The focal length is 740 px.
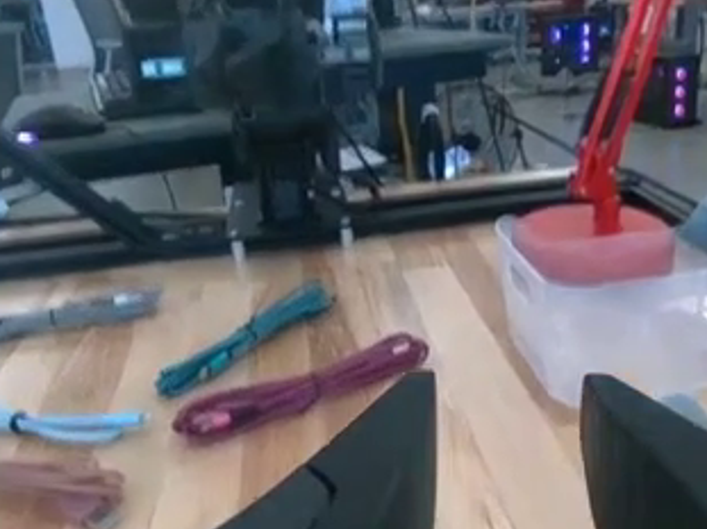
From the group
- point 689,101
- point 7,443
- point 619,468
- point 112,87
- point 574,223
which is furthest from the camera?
point 689,101

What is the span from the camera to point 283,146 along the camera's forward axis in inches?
28.59

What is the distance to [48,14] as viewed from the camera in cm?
409.5

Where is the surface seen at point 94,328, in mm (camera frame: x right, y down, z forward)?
(-206, 52, 619)

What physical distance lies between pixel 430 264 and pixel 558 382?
26.0 cm

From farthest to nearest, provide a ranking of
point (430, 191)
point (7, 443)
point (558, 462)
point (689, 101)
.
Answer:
point (689, 101) > point (430, 191) > point (7, 443) > point (558, 462)

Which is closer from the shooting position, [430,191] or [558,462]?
[558,462]

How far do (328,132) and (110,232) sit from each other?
237 millimetres

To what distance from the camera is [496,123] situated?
13.779 ft

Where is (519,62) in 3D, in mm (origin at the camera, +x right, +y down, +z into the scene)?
(1326, -1609, 5749)

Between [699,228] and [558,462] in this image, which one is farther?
[699,228]

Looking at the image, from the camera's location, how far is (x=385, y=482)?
70 millimetres

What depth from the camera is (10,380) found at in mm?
548

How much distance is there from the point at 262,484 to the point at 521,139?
14.864 feet

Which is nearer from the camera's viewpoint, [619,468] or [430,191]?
[619,468]

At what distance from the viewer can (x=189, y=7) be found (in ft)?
1.796

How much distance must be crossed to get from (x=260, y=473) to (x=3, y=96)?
117.64 inches

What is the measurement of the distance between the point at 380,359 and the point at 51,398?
8.79 inches

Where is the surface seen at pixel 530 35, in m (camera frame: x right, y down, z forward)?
(1.373, -1.771, 5.566)

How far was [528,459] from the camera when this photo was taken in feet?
1.283

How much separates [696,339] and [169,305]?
42.7 centimetres

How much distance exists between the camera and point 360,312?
0.598 m

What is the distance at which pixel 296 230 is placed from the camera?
75.2 cm
